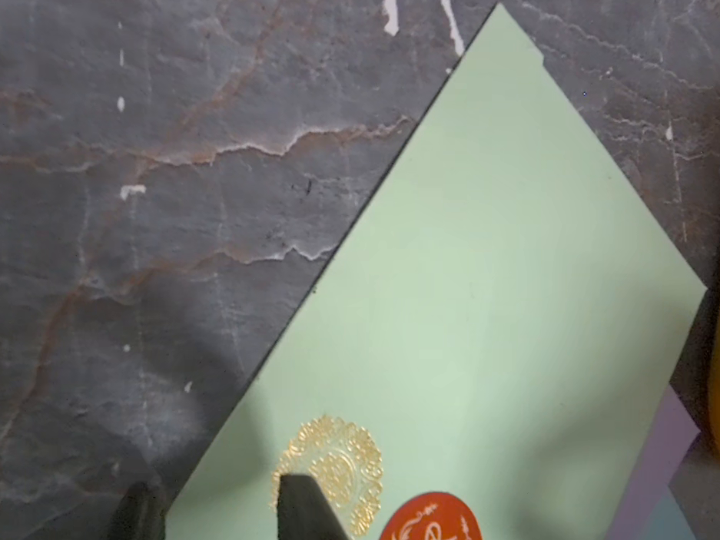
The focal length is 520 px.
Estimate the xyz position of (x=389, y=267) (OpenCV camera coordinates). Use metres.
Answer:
(0.005, -0.001, 0.123)

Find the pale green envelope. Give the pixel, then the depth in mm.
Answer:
(481, 293), 143 mm

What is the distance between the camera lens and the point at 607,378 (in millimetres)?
183

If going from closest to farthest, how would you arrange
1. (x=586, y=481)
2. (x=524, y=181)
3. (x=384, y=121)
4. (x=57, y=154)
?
(x=57, y=154) < (x=384, y=121) < (x=524, y=181) < (x=586, y=481)

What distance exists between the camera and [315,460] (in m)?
0.115

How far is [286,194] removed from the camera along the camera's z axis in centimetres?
10.5

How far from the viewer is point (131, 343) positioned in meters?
0.087

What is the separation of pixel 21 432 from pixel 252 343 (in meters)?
0.045

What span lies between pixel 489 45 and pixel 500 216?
4.0 centimetres

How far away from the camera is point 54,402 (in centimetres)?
8.0

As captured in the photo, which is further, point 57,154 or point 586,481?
point 586,481

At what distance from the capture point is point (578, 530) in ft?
0.592

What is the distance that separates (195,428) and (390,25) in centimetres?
9.0

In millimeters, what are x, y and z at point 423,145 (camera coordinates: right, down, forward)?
(14, -28, 127)

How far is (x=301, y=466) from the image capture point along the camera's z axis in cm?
11.3

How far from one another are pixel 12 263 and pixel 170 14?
1.94 inches

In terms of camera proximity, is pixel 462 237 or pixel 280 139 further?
pixel 462 237

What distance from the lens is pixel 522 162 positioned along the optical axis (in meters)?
0.149
